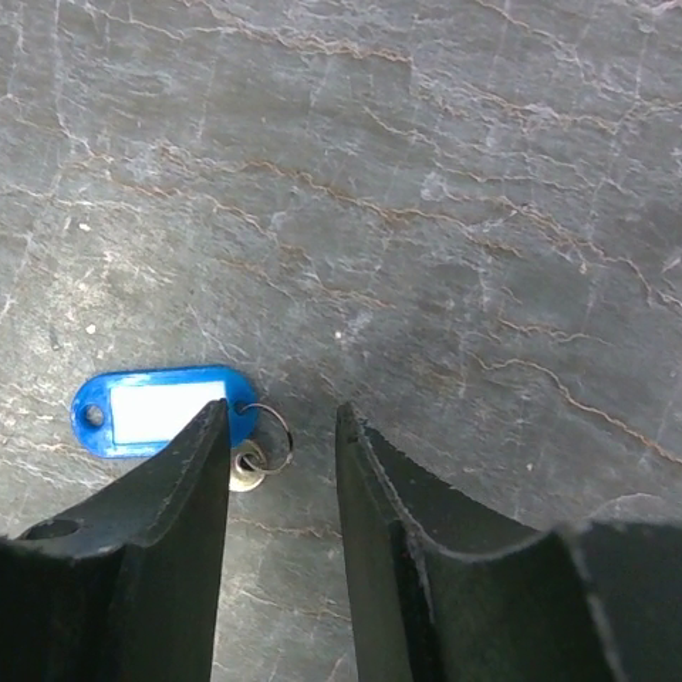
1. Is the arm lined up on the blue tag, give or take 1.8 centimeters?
no
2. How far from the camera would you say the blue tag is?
about 15.6 centimeters
